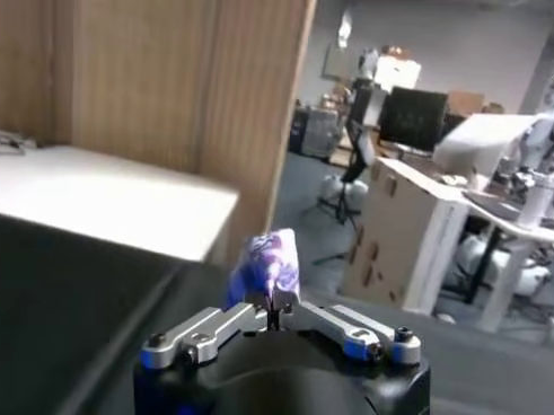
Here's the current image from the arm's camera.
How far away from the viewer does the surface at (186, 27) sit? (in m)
1.31 m
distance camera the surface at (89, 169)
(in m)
1.08 m
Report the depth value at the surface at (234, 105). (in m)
1.26 m
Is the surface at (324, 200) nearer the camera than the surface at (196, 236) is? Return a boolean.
false
